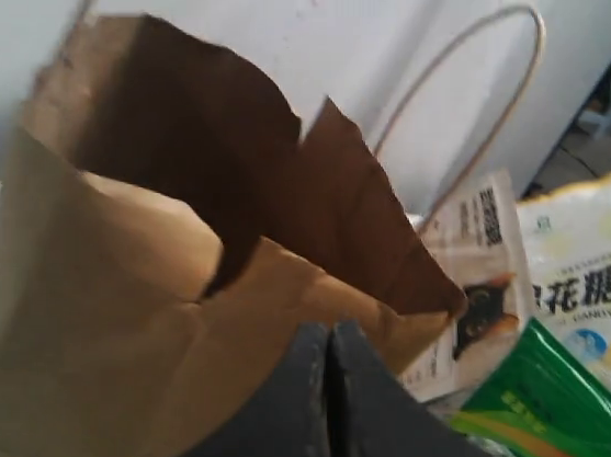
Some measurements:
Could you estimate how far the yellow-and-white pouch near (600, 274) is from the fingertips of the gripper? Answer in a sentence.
I estimate 34.5 cm.
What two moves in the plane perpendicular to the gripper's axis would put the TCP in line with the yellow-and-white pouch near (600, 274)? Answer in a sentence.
Move 20.1 cm right and 9.3 cm down.
